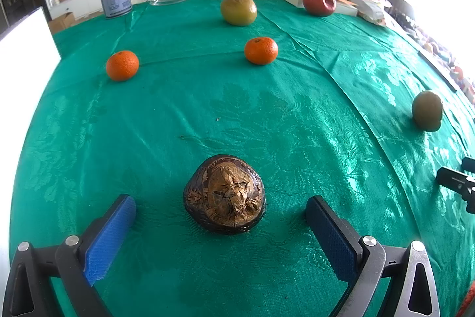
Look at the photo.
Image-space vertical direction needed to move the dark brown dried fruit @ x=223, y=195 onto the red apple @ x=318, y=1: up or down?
Up
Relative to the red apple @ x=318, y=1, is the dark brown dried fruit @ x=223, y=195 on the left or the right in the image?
Left
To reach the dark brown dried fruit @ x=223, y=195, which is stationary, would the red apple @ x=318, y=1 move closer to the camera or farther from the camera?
Closer
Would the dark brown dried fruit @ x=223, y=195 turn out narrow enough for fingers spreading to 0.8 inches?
No
